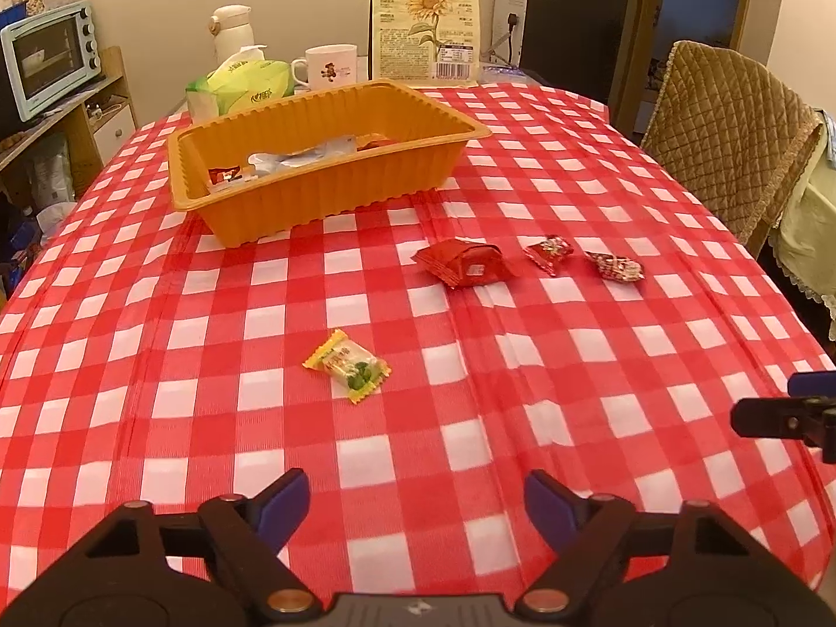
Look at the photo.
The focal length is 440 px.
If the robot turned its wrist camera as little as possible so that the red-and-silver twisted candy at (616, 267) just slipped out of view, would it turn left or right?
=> Left
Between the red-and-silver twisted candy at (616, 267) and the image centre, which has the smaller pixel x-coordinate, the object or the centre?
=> The centre
